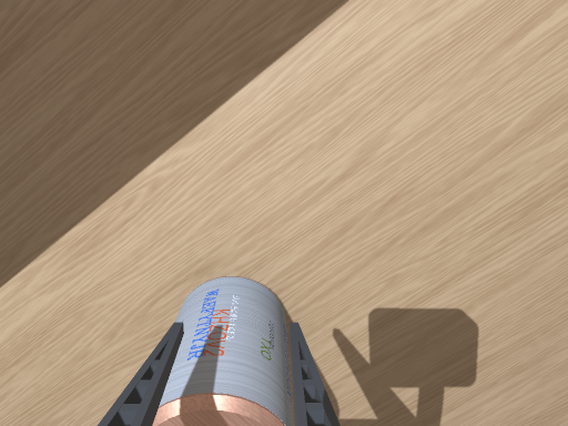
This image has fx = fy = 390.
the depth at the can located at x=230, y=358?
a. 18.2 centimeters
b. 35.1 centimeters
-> a
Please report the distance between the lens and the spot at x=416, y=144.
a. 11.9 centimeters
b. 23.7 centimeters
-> b
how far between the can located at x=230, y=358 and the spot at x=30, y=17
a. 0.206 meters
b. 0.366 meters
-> a
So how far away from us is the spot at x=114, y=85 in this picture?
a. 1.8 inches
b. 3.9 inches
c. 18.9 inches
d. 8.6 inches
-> d
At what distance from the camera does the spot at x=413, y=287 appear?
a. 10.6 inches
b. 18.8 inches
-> a
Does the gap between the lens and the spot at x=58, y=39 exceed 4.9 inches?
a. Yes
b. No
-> a
